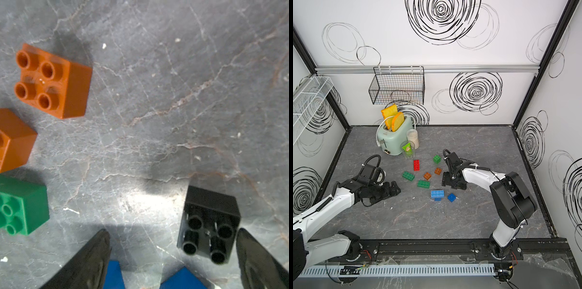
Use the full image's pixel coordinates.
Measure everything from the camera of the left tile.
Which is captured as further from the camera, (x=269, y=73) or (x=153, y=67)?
(x=153, y=67)

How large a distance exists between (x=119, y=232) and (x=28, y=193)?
75 millimetres

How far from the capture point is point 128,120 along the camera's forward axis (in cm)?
11.3

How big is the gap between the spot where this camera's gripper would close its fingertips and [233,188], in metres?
0.046

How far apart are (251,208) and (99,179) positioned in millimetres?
109

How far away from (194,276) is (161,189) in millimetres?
70

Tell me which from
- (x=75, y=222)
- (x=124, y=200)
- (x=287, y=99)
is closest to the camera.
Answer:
(x=287, y=99)

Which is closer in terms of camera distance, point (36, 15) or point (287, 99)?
point (287, 99)

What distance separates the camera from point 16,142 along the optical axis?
13.3 cm

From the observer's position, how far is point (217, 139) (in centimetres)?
9.3

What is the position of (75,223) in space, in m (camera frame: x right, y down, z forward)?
(-0.057, 0.064, 0.153)

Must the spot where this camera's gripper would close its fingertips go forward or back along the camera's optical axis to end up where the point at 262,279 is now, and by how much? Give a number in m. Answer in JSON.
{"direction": "back", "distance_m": 0.033}

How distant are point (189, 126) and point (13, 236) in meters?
0.202

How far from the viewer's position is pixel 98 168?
0.428ft

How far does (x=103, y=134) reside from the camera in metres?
0.122

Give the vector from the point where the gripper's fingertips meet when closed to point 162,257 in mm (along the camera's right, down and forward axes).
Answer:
(-2, 34, 34)

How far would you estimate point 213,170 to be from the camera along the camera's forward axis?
98mm

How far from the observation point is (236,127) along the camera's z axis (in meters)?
0.088

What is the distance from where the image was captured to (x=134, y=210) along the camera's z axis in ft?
0.418

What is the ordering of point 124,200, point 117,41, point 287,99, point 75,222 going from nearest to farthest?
1. point 287,99
2. point 117,41
3. point 124,200
4. point 75,222

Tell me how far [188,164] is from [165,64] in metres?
0.060

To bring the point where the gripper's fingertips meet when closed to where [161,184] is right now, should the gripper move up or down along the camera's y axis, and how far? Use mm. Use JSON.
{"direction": "up", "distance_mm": 24}

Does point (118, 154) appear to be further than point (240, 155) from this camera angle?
Yes

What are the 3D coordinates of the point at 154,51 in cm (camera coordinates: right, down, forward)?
(0.7, -5.2, 9.6)

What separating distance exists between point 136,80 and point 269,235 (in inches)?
5.04

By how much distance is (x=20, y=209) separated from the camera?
141mm

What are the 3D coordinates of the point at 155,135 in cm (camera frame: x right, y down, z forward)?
(0.8, -0.5, 10.8)
